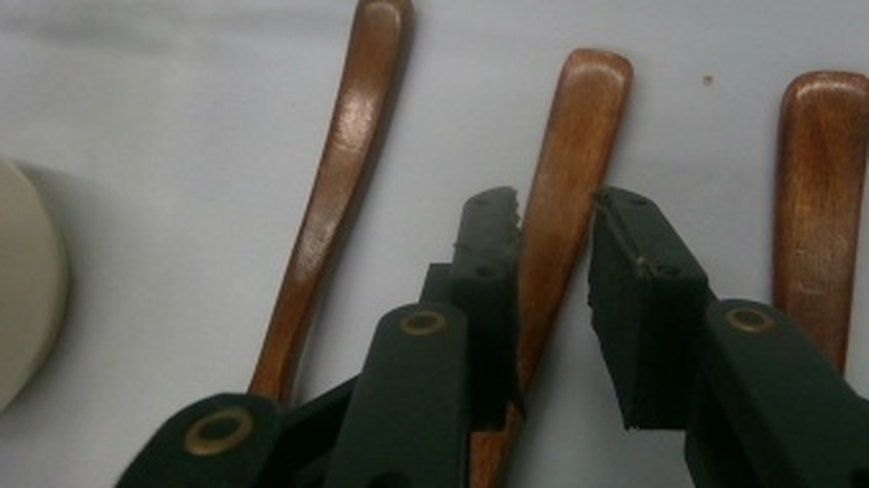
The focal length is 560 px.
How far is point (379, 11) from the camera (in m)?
0.14
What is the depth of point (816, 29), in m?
0.12
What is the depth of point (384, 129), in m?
0.14
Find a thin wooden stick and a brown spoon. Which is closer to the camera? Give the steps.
Thin wooden stick: at (379, 37), depth ≈ 14.1 cm
Brown spoon: at (826, 108), depth ≈ 10.6 cm
Depths: 10.6 < 14.1
Closer to the camera: brown spoon
